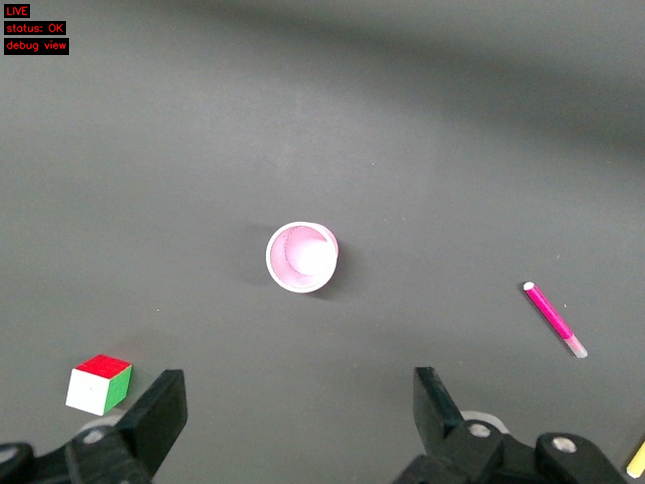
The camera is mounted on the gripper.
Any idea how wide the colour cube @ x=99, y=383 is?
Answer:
8.5 cm
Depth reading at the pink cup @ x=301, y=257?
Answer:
57.3 cm
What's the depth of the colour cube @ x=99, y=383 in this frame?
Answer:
56.5 cm
